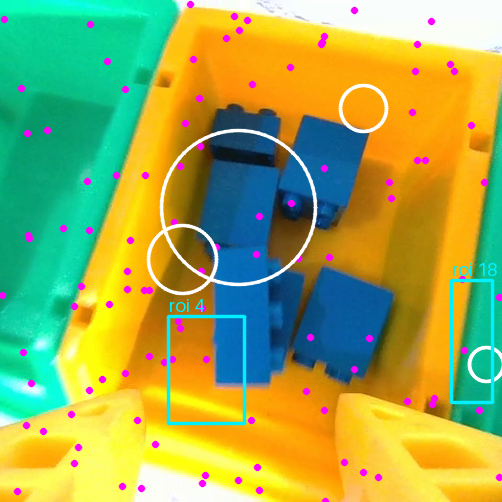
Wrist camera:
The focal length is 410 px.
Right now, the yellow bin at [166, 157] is 10.0 centimeters from the gripper tips.
